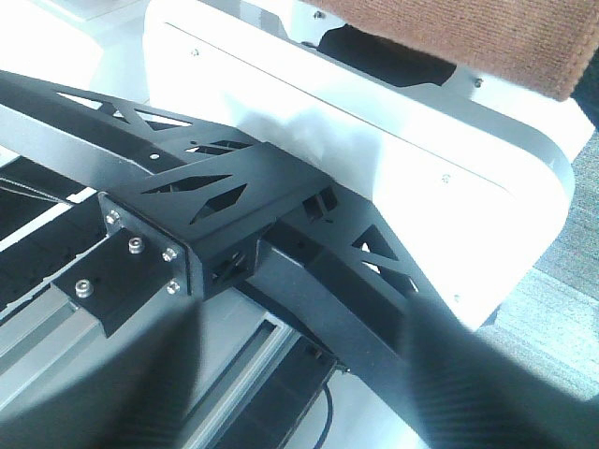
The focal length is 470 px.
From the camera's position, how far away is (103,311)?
248 millimetres

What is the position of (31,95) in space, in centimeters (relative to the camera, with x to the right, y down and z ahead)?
(-19.9, -8.3, 35.0)

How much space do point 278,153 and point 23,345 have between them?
0.21 m

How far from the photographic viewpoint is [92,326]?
0.823 feet

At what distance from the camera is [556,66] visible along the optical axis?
143 millimetres

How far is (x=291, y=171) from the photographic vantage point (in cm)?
34.5

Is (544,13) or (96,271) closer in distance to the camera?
(544,13)

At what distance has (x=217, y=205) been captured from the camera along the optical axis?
306 millimetres

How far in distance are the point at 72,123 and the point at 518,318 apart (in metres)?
0.97

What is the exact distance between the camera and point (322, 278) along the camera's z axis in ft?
0.90

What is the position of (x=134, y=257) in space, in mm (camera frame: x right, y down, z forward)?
(-96, 29, 272)

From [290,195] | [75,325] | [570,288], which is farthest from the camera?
[570,288]

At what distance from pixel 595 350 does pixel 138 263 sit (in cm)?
100.3

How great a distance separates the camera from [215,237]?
272 millimetres

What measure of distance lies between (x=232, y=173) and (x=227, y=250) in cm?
7.1

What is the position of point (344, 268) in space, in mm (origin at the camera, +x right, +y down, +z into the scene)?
(27, 36, 280)

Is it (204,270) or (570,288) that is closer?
(204,270)

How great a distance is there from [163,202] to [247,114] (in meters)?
0.13

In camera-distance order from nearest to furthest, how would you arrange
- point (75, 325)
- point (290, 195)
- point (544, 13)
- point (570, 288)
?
point (544, 13), point (75, 325), point (290, 195), point (570, 288)

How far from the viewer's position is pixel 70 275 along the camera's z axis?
0.837ft

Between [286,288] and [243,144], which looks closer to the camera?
[286,288]

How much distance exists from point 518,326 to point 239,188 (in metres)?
0.92

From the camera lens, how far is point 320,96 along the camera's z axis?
333mm
